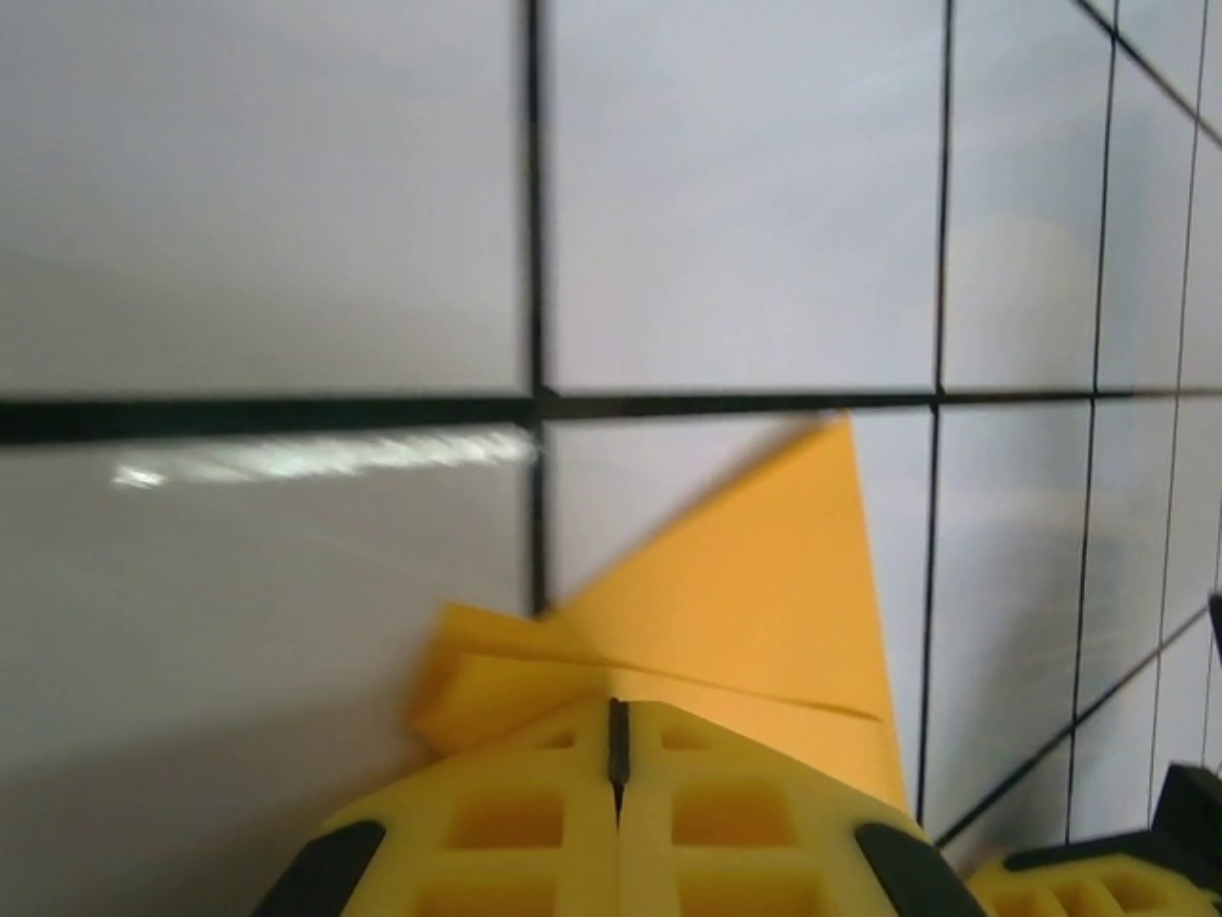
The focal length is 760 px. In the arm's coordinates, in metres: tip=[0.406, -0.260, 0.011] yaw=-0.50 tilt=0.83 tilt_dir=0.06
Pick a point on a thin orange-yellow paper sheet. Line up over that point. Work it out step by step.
Thin orange-yellow paper sheet: pixel (739, 619)
Spot straight below the gripper: (597, 728)
Offset right in the picture ≈ 0.027 m
Offset up in the picture ≈ 0.009 m
Picture right, in the arm's axes = (cos(yaw), sin(yaw)) = (cos(-0.50), sin(-0.50)) = (0.878, -0.479)
Picture up, in the arm's axes = (-sin(yaw), cos(yaw)) = (0.479, 0.878)
Move = offset right × picture right + offset up × picture up = 0.027 × (0.878, -0.479) + 0.009 × (0.479, 0.878) = (0.028, -0.005) m
Goal = tip + move = (0.406, -0.260) + (0.028, -0.005) = (0.434, -0.265) m
Length of the move = √(0.028² + (-0.005)²) = 0.028 m
Lined up before moving (within 0.02 m)? 0.028 ≥ 0.02, so no
